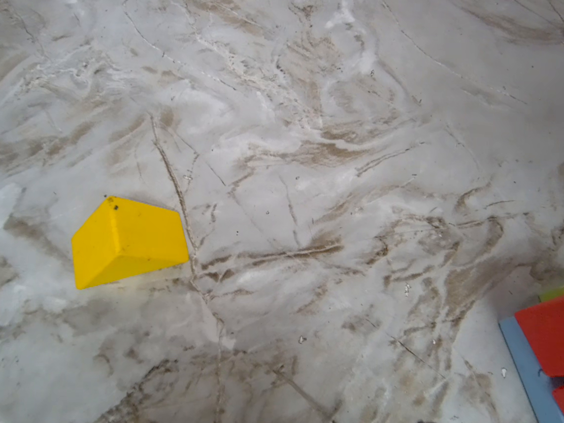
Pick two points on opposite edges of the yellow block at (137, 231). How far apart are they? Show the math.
Actual span ≈ 5.6 cm
Opposite edges: (72, 248), (180, 221)
Apparent span = √((180 - 72)² + (248 - 221)²) = 111 px
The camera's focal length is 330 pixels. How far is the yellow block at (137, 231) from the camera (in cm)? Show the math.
Distance from the camera = focal length · actual span / apparent span = 330 · 5.6 / 111 = 16.6 cm
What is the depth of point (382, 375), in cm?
16.5
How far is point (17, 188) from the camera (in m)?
0.187
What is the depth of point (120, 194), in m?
0.190
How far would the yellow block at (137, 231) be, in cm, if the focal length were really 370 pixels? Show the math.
Distance from the camera = focal length · actual span / apparent span = 370 · 5.6 / 111 = 18.7 cm
